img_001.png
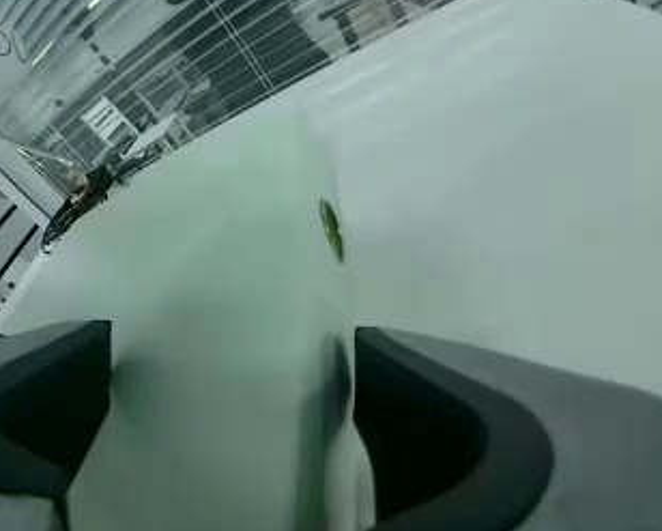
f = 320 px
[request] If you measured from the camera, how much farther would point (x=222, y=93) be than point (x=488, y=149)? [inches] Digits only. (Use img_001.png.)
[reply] 7.3
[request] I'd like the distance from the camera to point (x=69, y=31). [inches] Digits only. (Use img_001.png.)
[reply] 9.9
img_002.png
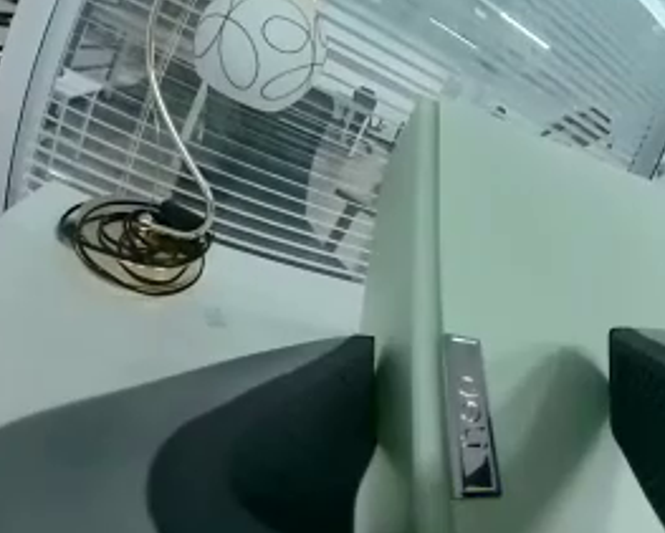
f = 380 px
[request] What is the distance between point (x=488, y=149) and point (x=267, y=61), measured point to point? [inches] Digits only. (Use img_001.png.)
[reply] 11.5
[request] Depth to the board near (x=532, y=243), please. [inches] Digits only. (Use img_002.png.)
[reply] 3.9
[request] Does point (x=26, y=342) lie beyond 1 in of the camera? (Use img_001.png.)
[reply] Yes
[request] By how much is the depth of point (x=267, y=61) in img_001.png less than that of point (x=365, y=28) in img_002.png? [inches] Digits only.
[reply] 4.4
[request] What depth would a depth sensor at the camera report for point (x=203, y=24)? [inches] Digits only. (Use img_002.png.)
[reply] 12.5
